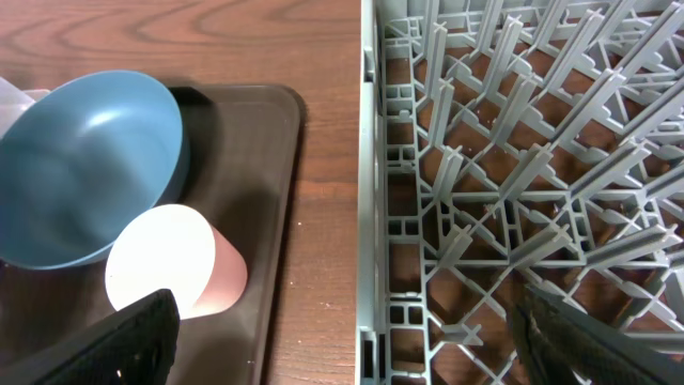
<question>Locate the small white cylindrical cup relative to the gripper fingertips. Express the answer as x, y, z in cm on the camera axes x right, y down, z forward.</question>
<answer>-10.7, 0.7, 12.9</answer>
